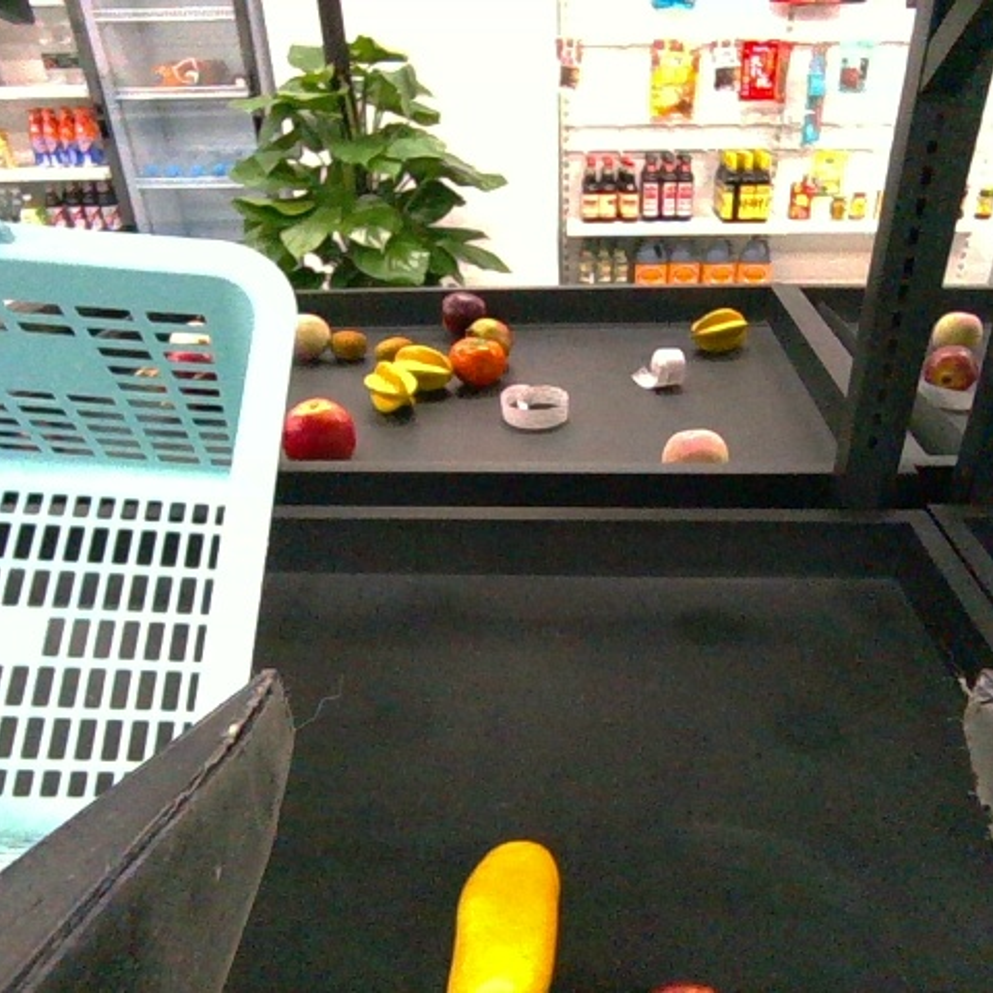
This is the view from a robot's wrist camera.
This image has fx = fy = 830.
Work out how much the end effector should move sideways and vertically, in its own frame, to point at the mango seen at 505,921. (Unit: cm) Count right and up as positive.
-3, -38
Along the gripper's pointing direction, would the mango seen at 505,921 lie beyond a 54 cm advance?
No
